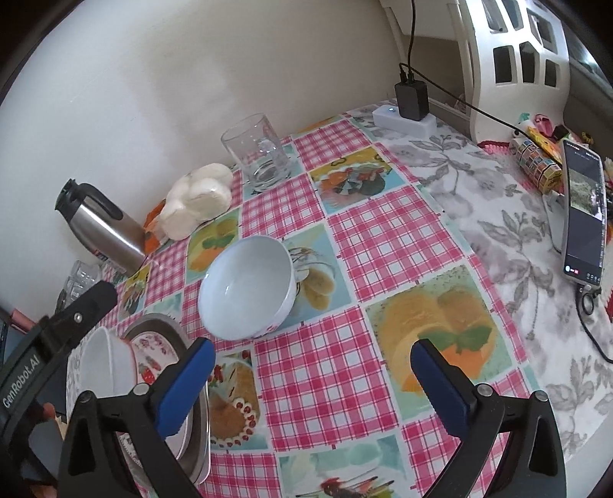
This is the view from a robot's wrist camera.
How far into the scene is the floral plate seen at (153, 352), counting from the camera?
247 mm
Estimate depth: the pale blue bowl seen at (249, 287).
252 mm
Which is further off, the surface at (271, 240) or the steel pan seen at (195, 421)?
The surface at (271, 240)
I need the depth offset of the surface at (339, 358) relative to the surface at (385, 456), please.
62 mm
What's the depth of the surface at (180, 449) in this frame?
151 mm
